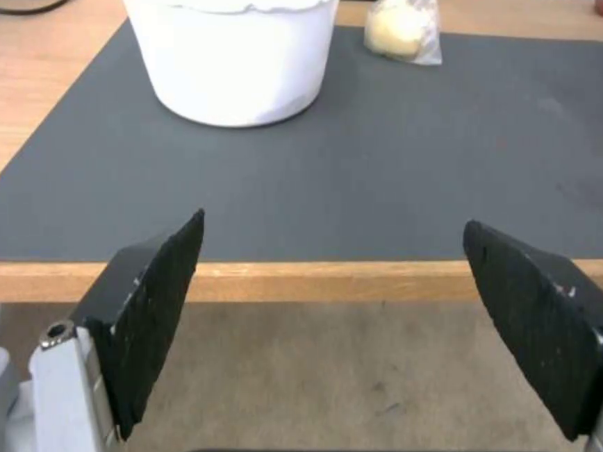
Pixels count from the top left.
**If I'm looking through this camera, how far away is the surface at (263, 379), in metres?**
~1.074 m.

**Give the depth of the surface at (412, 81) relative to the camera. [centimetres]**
~43.0 cm.

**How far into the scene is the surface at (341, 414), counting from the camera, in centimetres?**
~102.5 cm.

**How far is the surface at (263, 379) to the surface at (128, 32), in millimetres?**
~840 mm.

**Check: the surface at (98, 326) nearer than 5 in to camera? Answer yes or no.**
Yes.

